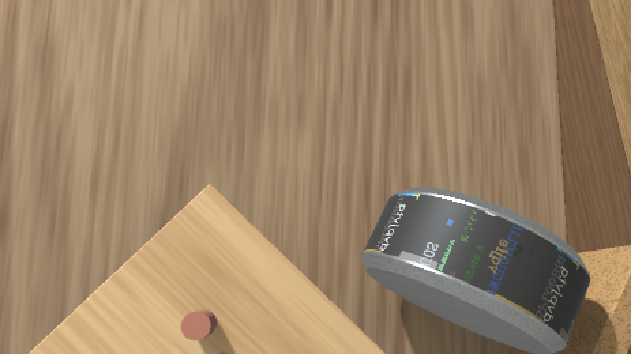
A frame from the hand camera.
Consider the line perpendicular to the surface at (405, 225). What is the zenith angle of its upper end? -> 58 degrees
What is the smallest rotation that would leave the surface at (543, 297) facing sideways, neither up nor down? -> 73 degrees
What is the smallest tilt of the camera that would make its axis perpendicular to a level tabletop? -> 14 degrees
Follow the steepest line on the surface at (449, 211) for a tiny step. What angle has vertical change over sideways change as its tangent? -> 37 degrees
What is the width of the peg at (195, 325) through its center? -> 1 cm
